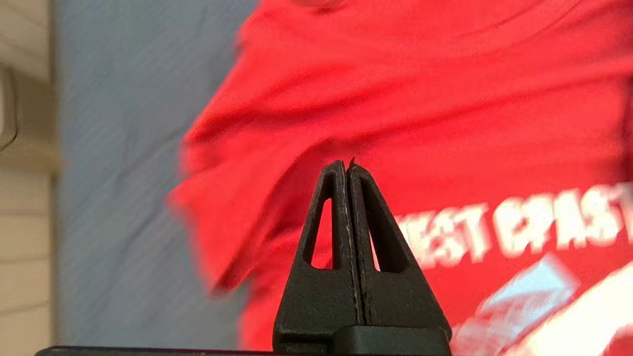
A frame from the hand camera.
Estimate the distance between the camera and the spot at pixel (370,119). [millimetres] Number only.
188

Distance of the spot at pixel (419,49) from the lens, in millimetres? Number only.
193

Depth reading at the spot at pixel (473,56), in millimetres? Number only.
190

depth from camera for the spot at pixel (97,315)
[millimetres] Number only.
226

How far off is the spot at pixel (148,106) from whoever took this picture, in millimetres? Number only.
241

